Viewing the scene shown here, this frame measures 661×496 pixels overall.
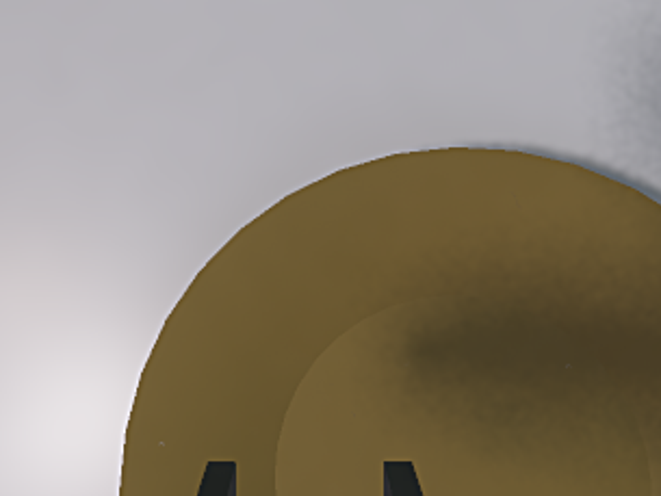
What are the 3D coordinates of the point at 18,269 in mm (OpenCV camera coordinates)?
(-87, 6, 186)

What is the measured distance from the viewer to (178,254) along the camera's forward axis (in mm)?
184

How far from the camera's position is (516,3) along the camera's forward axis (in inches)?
7.19

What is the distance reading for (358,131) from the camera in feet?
0.60

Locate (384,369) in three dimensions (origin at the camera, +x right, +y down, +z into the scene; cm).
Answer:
(1.4, 3.1, 17.5)

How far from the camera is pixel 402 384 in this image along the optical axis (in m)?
0.17

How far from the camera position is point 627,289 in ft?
0.54

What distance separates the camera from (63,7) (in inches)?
7.48

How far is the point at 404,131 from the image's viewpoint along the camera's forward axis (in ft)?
0.60

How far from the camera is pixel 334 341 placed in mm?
176
